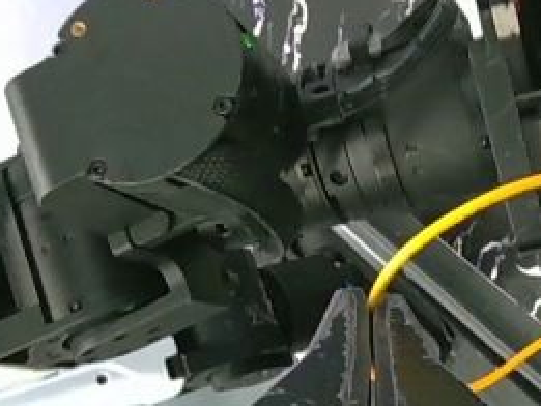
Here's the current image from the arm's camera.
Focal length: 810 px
Which is farther from the spot the photo was taken from, the point at (x=521, y=19) or the point at (x=461, y=307)? The point at (x=461, y=307).
Which is farther from the spot the photo was taken from, the point at (x=218, y=67) or the point at (x=108, y=330)? The point at (x=108, y=330).
Which is farther from the spot the photo was taken from, the point at (x=108, y=146) or the point at (x=34, y=19)? The point at (x=34, y=19).
From this vantage point, how far off is the point at (x=502, y=79)? Approximately 22.7 centimetres.
What is the distance between the point at (x=461, y=307) and the point at (x=108, y=330), measured point to point? Approximately 27.4 centimetres.
